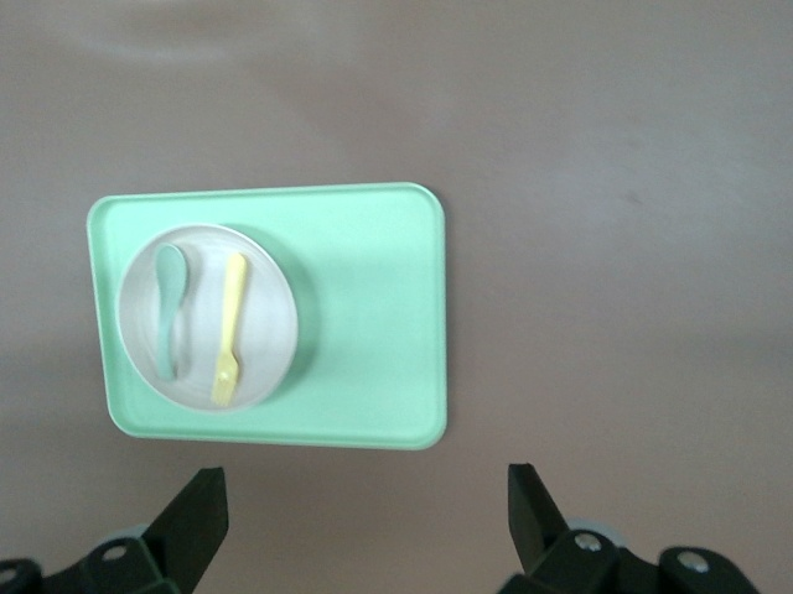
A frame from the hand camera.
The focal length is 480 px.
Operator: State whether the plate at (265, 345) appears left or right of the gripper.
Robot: left
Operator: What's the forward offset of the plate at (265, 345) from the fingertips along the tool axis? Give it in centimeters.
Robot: approximately 33.8 cm
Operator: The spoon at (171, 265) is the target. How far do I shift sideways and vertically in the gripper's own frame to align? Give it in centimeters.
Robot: left by 22.3 cm / up by 5.6 cm
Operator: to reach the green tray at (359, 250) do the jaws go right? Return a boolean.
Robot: false
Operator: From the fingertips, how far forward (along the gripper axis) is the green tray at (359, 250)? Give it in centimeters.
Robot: approximately 32.3 cm
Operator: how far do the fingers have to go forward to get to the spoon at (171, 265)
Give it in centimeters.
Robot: approximately 34.3 cm
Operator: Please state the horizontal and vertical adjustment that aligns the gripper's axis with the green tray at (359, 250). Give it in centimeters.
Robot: left by 2.5 cm / up by 7.1 cm
